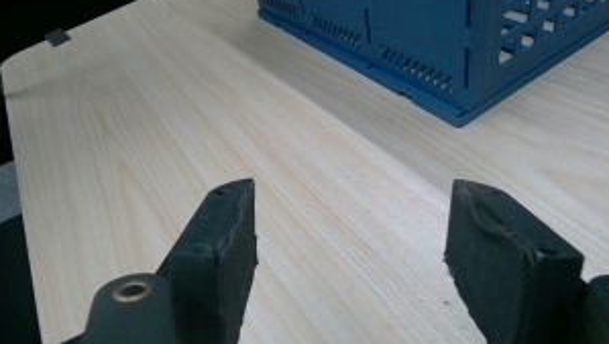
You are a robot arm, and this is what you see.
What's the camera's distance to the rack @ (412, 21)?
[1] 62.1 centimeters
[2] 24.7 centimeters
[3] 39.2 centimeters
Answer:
[2] 24.7 centimeters
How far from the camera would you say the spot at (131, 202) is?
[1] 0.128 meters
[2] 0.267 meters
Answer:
[2] 0.267 meters
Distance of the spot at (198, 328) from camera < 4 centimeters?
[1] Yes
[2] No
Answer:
[2] No
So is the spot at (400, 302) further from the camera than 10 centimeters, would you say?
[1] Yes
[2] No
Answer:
[1] Yes
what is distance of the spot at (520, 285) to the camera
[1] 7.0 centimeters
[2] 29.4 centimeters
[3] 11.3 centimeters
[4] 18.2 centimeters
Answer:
[1] 7.0 centimeters
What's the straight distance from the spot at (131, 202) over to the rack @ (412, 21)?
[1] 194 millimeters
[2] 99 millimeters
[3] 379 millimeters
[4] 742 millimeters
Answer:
[1] 194 millimeters
